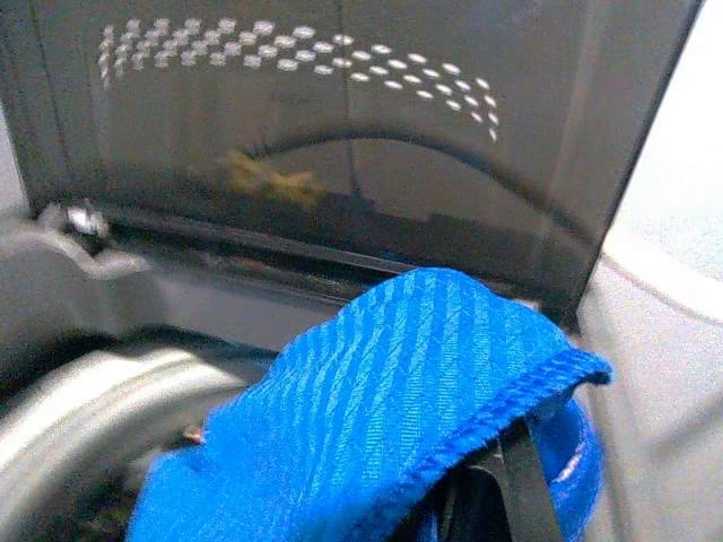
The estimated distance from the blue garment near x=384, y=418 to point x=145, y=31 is 30.1 cm.
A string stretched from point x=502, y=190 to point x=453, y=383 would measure 22.4 cm.
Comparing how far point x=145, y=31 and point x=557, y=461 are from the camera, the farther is point x=145, y=31.
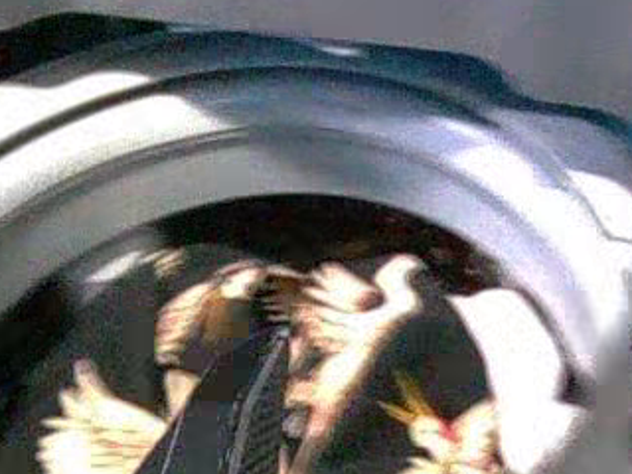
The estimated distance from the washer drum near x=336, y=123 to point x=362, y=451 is 18.9 cm.
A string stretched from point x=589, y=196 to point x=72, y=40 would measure 29.9 cm.
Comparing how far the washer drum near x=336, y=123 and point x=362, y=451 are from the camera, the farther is the washer drum near x=336, y=123.
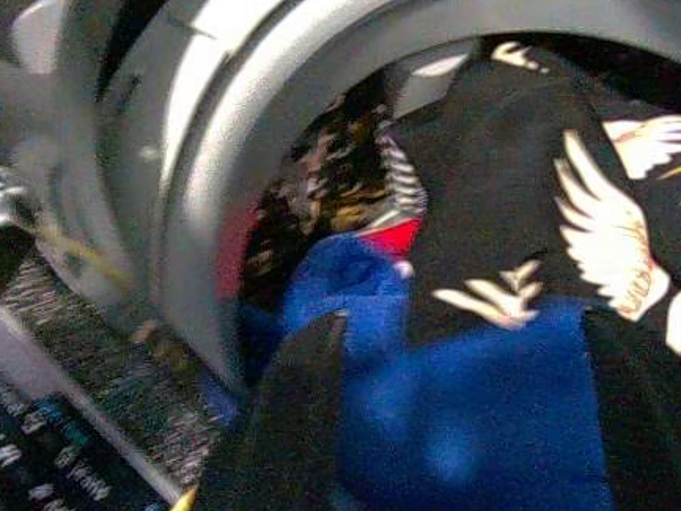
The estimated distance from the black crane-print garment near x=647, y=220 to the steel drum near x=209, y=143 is 22.5 cm.
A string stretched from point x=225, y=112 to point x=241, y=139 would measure 1.5 cm.
